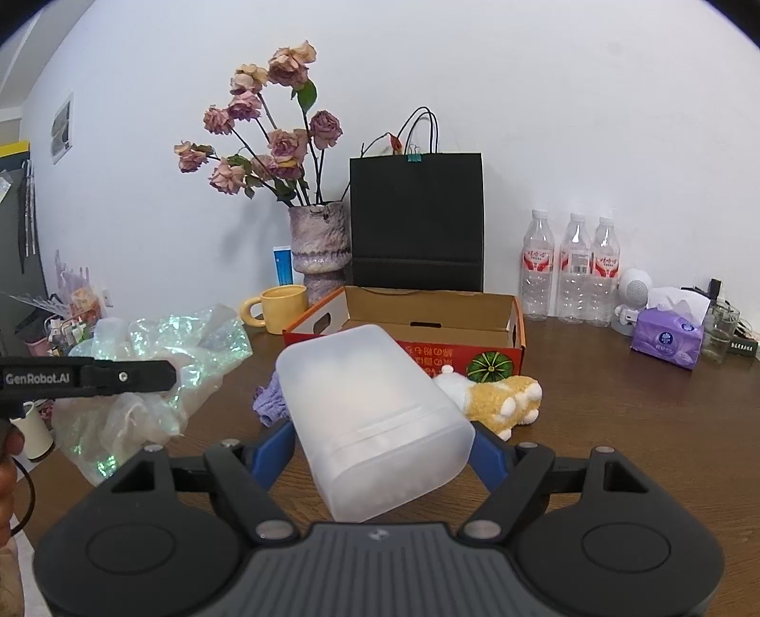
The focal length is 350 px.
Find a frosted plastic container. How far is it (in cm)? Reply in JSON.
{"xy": [384, 438], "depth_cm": 11.3}
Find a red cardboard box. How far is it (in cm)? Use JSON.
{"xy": [468, 331], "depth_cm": 63.9}
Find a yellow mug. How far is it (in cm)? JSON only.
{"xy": [283, 303], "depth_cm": 65.6}
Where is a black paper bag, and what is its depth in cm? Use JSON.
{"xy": [415, 215], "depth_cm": 61.8}
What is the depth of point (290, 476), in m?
0.329
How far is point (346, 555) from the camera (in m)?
0.050
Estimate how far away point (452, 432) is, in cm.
11.5
